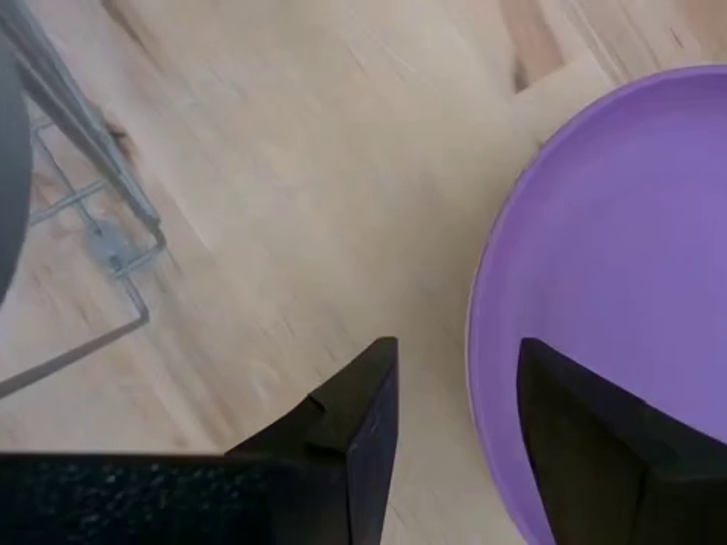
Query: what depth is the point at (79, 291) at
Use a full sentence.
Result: Looking through the camera, the point at (79, 291) is about 7.0 in away.
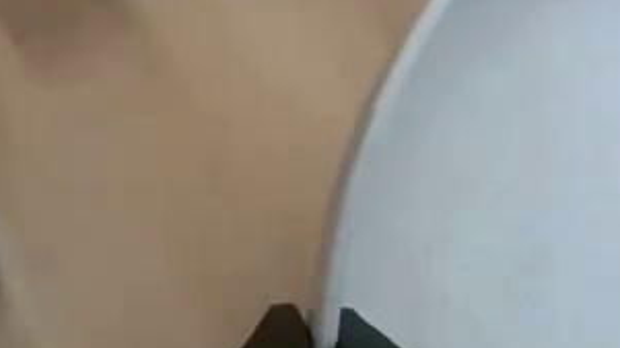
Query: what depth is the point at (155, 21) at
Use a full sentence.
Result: Looking through the camera, the point at (155, 21) is about 9.1 in away.
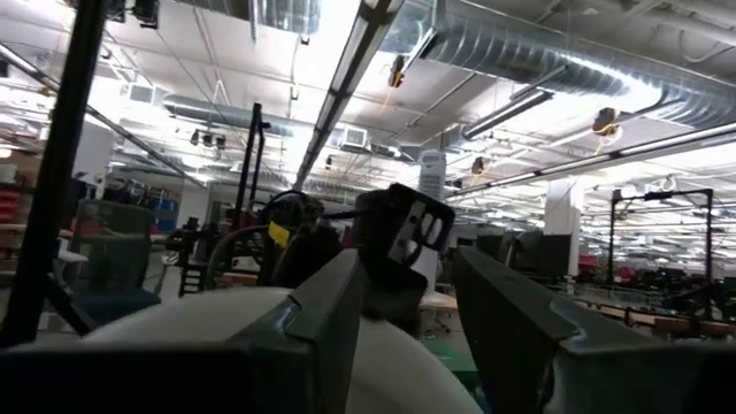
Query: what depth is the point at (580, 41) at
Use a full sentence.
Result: Looking through the camera, the point at (580, 41) is about 115.3 in away.
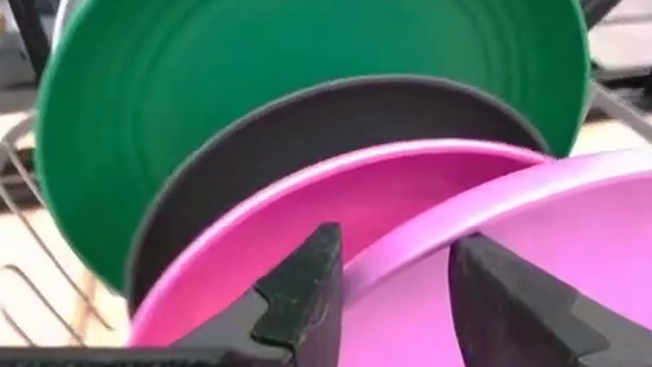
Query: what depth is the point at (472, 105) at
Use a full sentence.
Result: Looking through the camera, the point at (472, 105) is about 7.2 in away.
